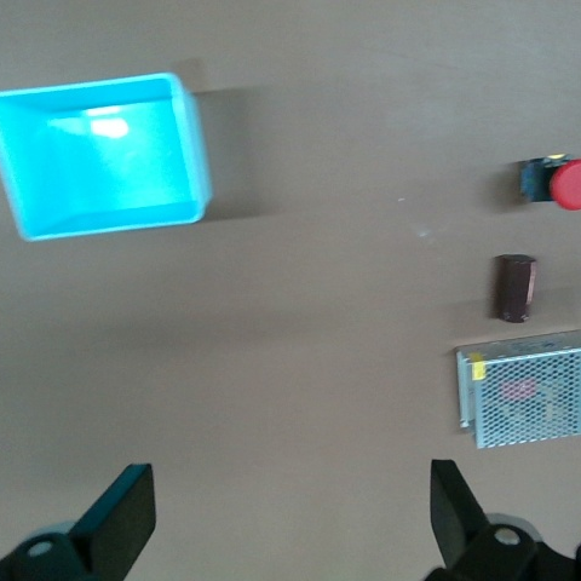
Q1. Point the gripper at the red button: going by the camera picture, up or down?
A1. up

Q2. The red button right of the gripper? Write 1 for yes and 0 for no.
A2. 1

